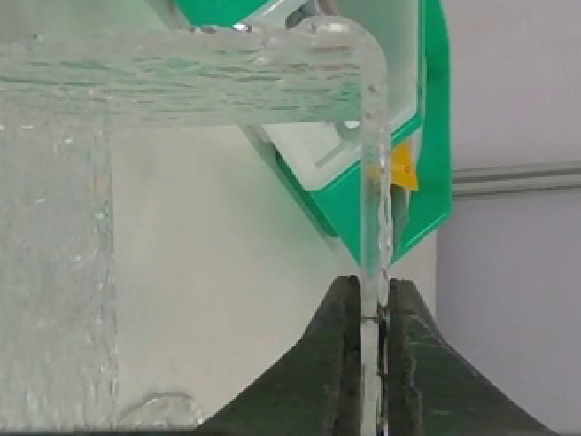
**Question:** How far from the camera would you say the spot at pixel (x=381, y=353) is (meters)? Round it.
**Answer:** about 0.11 m

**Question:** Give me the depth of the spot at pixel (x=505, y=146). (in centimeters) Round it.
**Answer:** about 92 cm

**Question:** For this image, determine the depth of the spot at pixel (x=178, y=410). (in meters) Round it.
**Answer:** about 0.29 m

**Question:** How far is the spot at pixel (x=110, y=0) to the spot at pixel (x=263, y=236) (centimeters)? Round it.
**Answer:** about 16 cm

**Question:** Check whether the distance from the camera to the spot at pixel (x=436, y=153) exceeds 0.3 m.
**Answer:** yes

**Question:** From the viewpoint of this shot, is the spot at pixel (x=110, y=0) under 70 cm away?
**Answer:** yes

